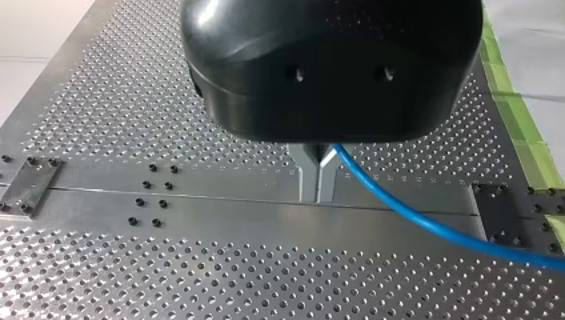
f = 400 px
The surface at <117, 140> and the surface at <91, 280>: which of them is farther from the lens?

Comparing the surface at <91, 280> and the surface at <117, 140>, the more distant object is the surface at <117, 140>.

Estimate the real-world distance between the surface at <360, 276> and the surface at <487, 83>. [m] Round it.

A straight line from the surface at <360, 276> to the surface at <487, 83> would be 0.46 metres long.

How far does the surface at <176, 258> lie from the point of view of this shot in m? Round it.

The z-distance from the camera to the surface at <176, 258> is 0.49 metres.

